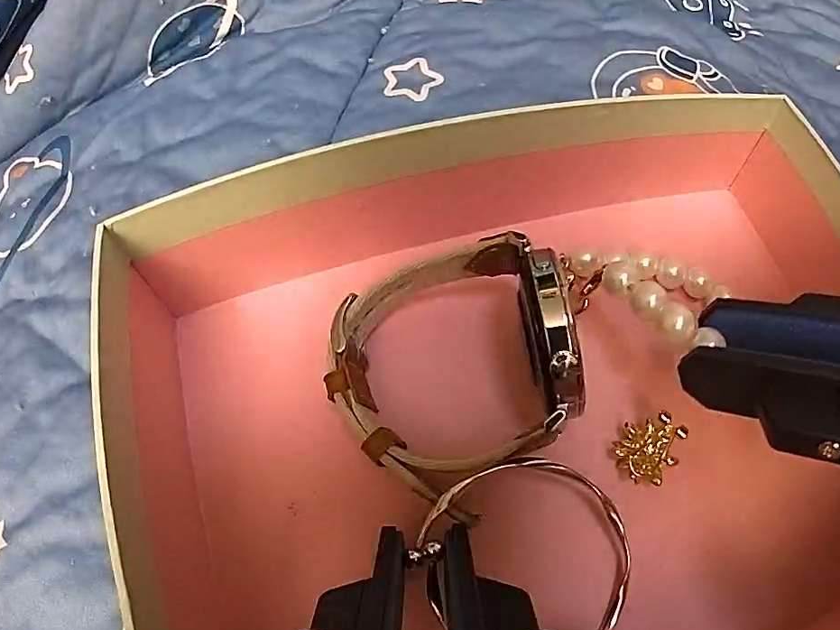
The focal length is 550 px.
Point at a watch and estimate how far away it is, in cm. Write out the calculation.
Pixel: (546, 297)
Edges: (345, 420), (575, 307)
Size in pixels = √((575 − 345)² + (420 − 307)²) = 256 px
True size ≈ 5.9 cm
Distance = focal length × true size ÷ size in pixels = 550 × 5.9 ÷ 256 = 12.7 cm
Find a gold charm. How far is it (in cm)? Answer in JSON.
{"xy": [641, 452], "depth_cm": 13.9}
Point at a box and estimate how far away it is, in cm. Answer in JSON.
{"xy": [240, 493], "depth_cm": 13.8}
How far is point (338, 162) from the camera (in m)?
0.120
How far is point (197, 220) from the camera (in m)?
0.121
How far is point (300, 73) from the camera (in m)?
0.186
